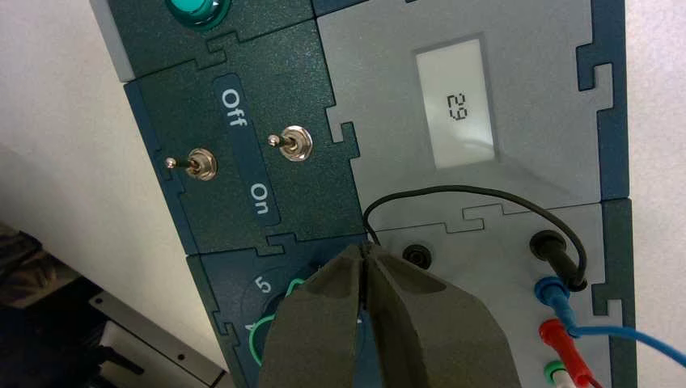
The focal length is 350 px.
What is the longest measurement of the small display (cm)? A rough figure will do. 5
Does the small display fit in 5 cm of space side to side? Yes
